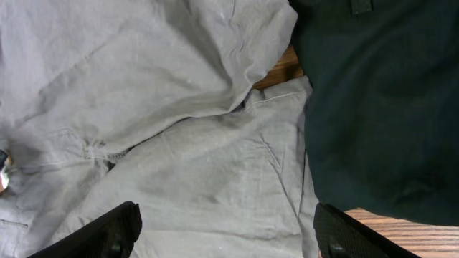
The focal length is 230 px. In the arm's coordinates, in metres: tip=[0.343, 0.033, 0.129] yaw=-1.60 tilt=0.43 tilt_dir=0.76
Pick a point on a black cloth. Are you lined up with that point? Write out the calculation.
Black cloth: pixel (376, 46)
Spot straight below the gripper: (273, 146)
Error right in the image: about 0.072 m
Error up in the image: about 0.081 m
Image right, in the arm's axes = (cos(yaw), sin(yaw)) = (cos(-1.60), sin(-1.60)) = (-0.029, -1.000)
Image up, in the arm's axes = (-sin(yaw), cos(yaw)) = (1.000, -0.029)
Move = error right * image right + error up * image up = 0.072 * (-0.029, -1.000) + 0.081 * (1.000, -0.029) = (0.079, -0.074) m
Goal = tip + move = (0.343, 0.033) + (0.079, -0.074) = (0.422, -0.041) m
Distance to move = sqrt(0.079^2 + (-0.074)^2) = 0.108 m
Lined up (within 0.02 m)? 0.108 >= 0.02, so no
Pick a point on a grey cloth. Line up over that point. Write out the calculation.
Grey cloth: pixel (120, 67)
Spot straight below the gripper: (273, 146)
Error right in the image: about -0.185 m
Error up in the image: about 0.084 m
Image right, in the arm's axes = (cos(yaw), sin(yaw)) = (cos(-1.60), sin(-1.60)) = (-0.029, -1.000)
Image up, in the arm's axes = (-sin(yaw), cos(yaw)) = (1.000, -0.029)
Move = error right * image right + error up * image up = -0.185 * (-0.029, -1.000) + 0.084 * (1.000, -0.029) = (0.089, 0.183) m
Goal = tip + move = (0.343, 0.033) + (0.089, 0.183) = (0.432, 0.216) m
Distance to move = sqrt(0.089^2 + 0.183^2) = 0.203 m
Lined up before moving (within 0.02 m)? 0.203 >= 0.02, so no
